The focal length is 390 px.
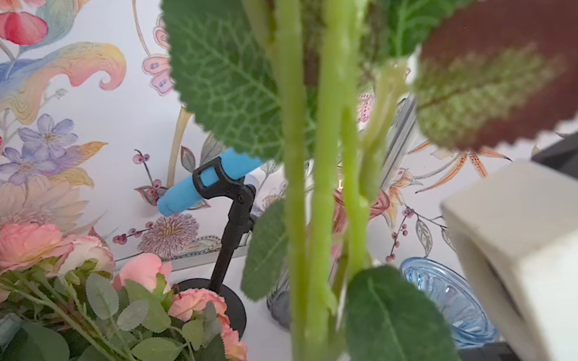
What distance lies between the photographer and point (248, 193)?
43.8 cm

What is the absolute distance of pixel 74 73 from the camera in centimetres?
39.8

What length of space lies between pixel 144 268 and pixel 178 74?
0.369m

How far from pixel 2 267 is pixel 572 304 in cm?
39.0

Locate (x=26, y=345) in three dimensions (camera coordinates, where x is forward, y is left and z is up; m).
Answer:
(0.338, 0.221, -0.132)

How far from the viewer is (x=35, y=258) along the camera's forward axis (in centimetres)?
34.4

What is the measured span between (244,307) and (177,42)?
50.4 cm

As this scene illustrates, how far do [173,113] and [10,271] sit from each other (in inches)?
9.00

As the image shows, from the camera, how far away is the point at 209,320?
420 mm

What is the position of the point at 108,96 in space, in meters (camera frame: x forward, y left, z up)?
(0.429, 0.188, 0.081)

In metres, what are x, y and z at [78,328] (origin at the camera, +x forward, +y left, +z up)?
(0.334, 0.175, -0.117)

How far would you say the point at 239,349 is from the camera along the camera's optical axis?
1.406 ft

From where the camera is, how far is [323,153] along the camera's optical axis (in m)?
0.065

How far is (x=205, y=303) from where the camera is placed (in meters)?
0.431

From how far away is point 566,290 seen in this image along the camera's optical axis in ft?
0.185

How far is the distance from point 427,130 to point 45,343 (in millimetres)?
384

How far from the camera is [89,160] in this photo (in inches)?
17.77
